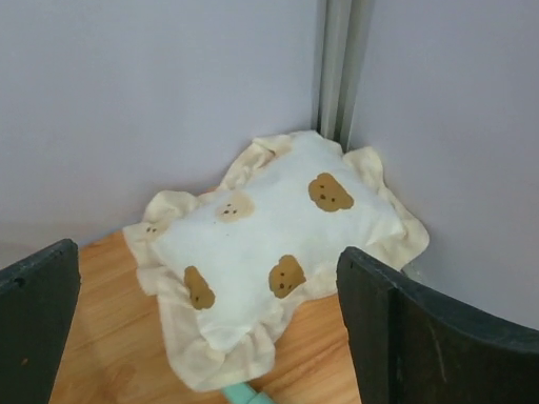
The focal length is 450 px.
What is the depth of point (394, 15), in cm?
30.3
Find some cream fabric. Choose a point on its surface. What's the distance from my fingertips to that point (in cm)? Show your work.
Where the fingertips would meet: pixel (206, 251), depth ≈ 14.9 cm
Cream fabric: pixel (237, 246), depth ≈ 37.6 cm
Forward = object depth - fingertip depth = 37.6 - 14.9 = 22.7 cm
Right of the fingertips ≈ 1.6 cm
Down from the fingertips ≈ 2.4 cm
Distance = √(forward² + right² + down²) = √(22.7² + 1.6² + 2.4²) = 22.9 cm
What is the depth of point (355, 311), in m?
0.121
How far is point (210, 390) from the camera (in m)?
0.387
